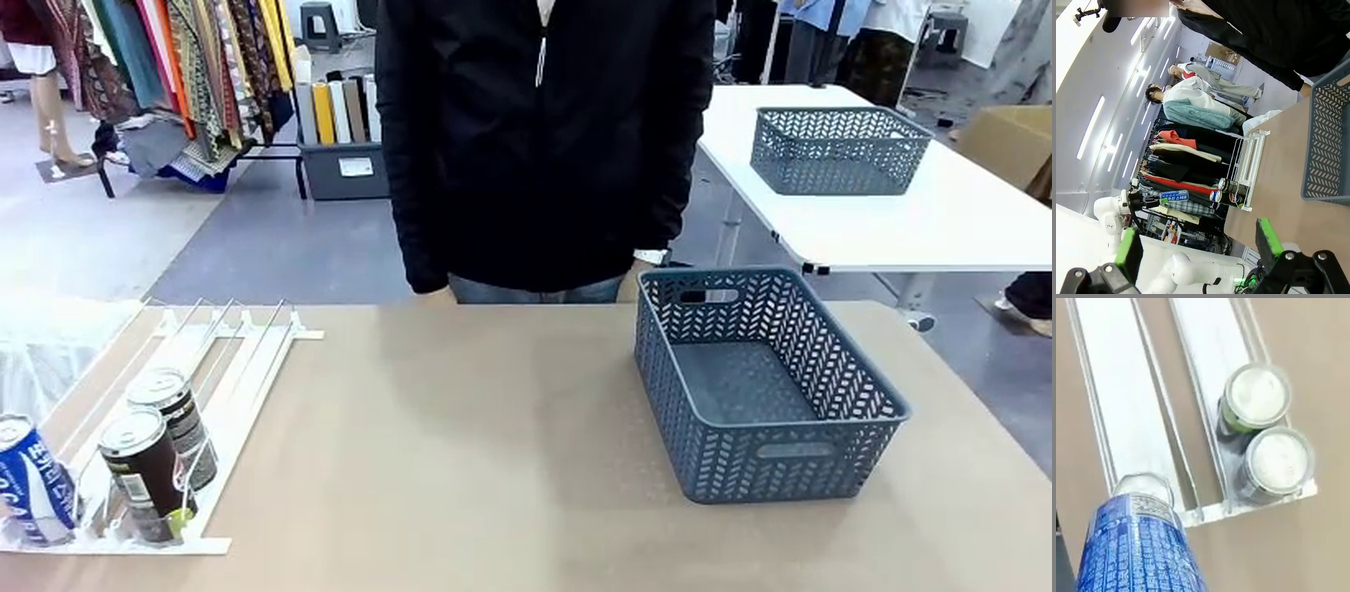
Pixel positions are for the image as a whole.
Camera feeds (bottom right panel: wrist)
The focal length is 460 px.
In camera coordinates, point [1319, 388] has a depth of 21.1 in.
The white dispenser at [1117, 368] has a depth from the camera of 20.7 in.
From where the picture was taken, point [1093, 396] is about 20.5 in away.
Looking through the camera, point [1309, 348] is about 21.4 in away.
Measured from the camera, point [1294, 392] is 21.0 in away.
Point [1250, 559] lies at roughly 19.4 in from the camera.
